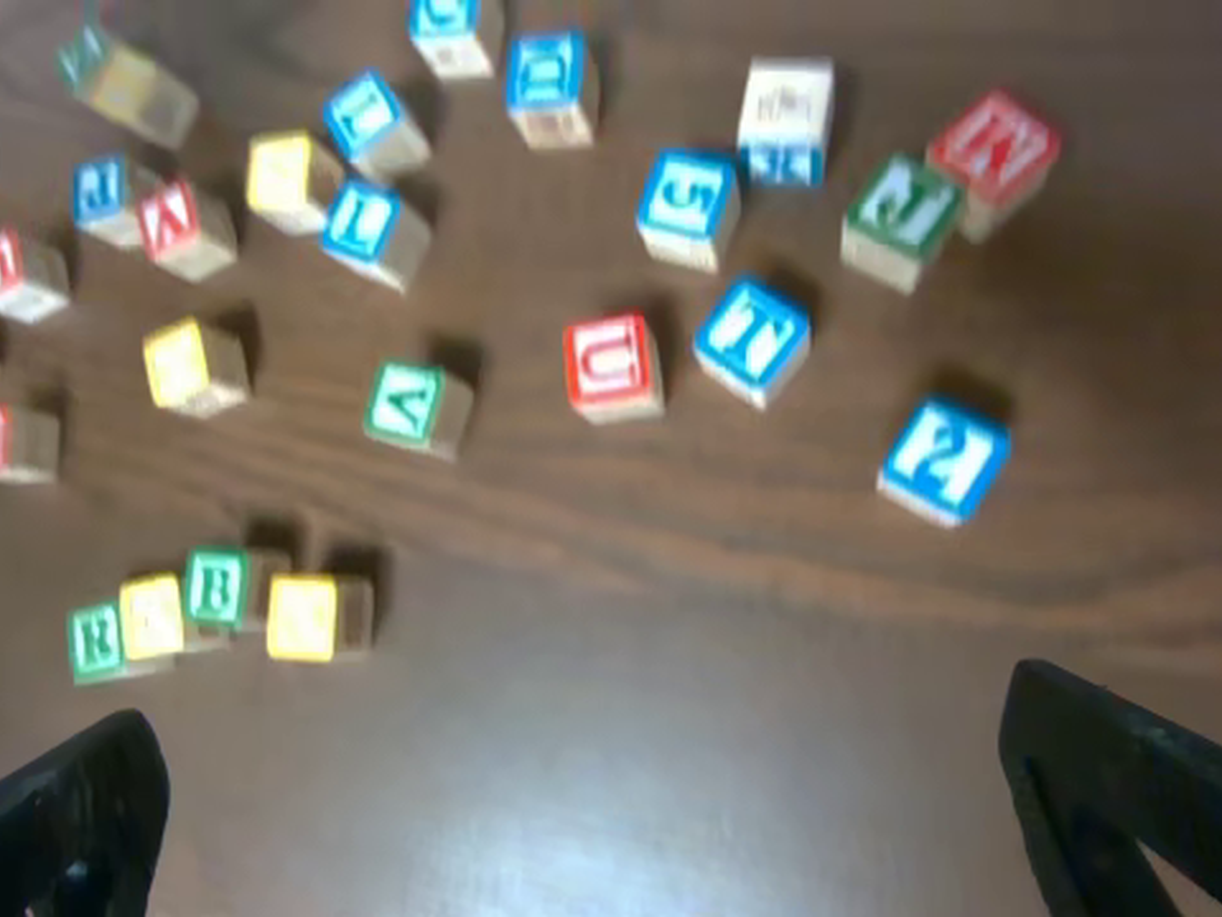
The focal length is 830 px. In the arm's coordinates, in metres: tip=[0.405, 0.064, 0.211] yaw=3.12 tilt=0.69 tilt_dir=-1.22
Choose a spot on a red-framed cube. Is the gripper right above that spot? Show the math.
Red-framed cube: at (614, 362)
Spot straight below the gripper: (729, 670)
Offset right in the image: about -0.033 m
Offset up in the image: about 0.108 m
Image right, in the arm's axes = (cos(yaw), sin(yaw)) = (cos(3.12), sin(3.12)) = (-1.000, 0.022)
Image up, in the arm's axes = (-sin(yaw), cos(yaw)) = (-0.022, -1.000)
Move = offset right * image right + offset up * image up = -0.033 * (-1.000, 0.022) + 0.108 * (-0.022, -1.000) = (0.031, -0.109) m
Target = tip + move = (0.405, 0.064) + (0.031, -0.109) = (0.436, -0.045) m
Length of the move = sqrt(0.031^2 + (-0.109)^2) = 0.113 m
Lined up (within 0.02 m)? 0.113 >= 0.02, so no
